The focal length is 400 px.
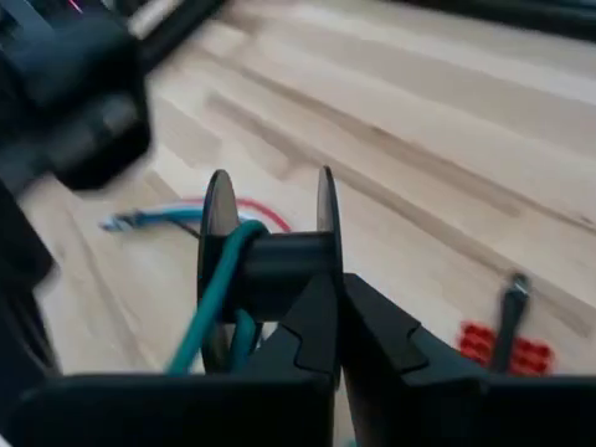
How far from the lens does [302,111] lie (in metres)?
0.394

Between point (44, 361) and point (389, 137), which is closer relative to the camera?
point (44, 361)

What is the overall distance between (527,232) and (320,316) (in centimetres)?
22.4

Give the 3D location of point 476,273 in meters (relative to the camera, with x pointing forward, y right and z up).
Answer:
(0.252, 0.112, -0.032)

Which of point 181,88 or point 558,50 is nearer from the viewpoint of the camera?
point 558,50

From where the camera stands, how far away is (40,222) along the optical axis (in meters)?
0.481

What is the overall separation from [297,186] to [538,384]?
0.317 metres

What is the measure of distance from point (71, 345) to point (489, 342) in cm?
34.2

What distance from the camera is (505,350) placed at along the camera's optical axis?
0.210m

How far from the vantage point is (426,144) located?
31.6 centimetres

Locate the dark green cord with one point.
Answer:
(221, 292)

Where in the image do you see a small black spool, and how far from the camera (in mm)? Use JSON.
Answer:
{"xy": [271, 266], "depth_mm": 120}

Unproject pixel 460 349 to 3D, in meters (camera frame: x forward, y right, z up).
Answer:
(0.224, 0.090, -0.070)

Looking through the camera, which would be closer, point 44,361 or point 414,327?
point 414,327

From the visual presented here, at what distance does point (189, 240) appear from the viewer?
0.368m

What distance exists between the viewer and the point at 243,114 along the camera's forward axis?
1.402 ft

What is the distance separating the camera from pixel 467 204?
0.278 m

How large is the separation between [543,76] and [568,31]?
0.044 m

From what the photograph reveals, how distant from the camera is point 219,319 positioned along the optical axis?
0.389ft
